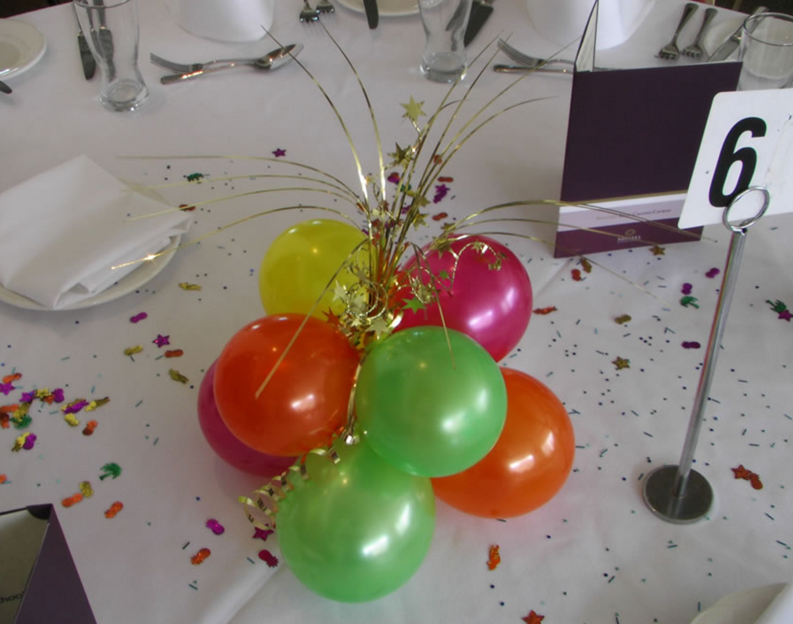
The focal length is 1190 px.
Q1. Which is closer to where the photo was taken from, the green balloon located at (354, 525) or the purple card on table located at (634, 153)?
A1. The closer one is the green balloon.

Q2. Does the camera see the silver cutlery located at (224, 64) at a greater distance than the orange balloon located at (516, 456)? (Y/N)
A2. Y

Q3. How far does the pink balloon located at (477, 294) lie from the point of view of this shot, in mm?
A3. Around 852mm.

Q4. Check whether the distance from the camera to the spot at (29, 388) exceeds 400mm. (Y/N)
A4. Y

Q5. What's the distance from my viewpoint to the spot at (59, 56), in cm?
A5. 132.3cm or so.

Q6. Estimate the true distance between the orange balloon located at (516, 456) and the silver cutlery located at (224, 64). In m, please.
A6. I get 0.657m.

